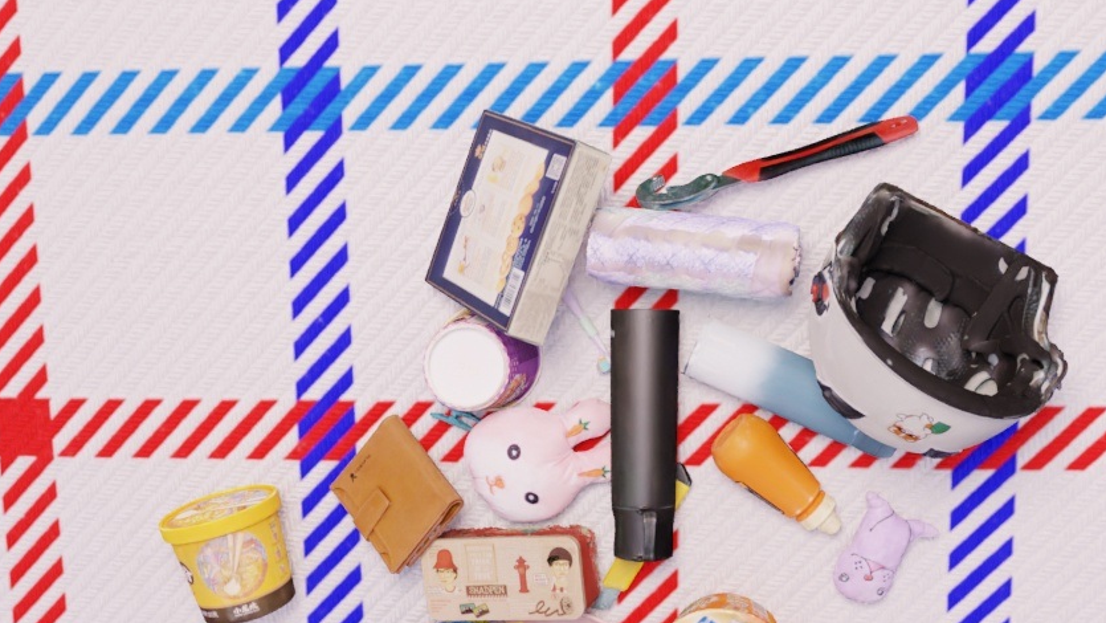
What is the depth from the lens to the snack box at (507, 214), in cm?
112.6
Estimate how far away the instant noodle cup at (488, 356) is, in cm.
118.2
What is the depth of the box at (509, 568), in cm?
122.7
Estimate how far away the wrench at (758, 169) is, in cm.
114.9
